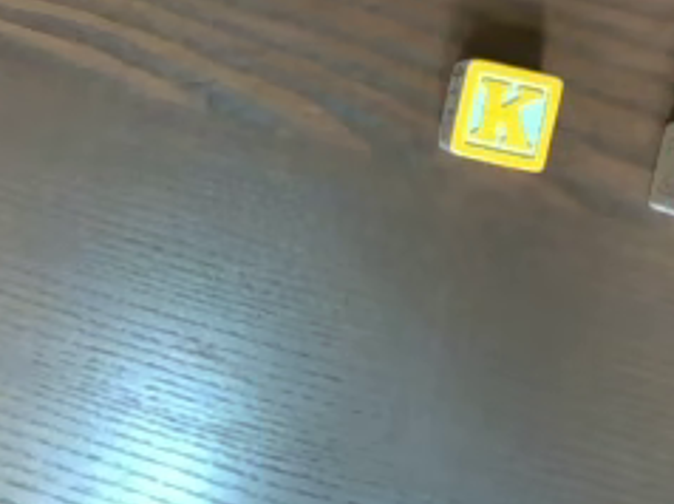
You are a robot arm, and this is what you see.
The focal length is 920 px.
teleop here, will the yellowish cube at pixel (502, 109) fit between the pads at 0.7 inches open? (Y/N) N
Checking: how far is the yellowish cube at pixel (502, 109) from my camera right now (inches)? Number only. 11.2
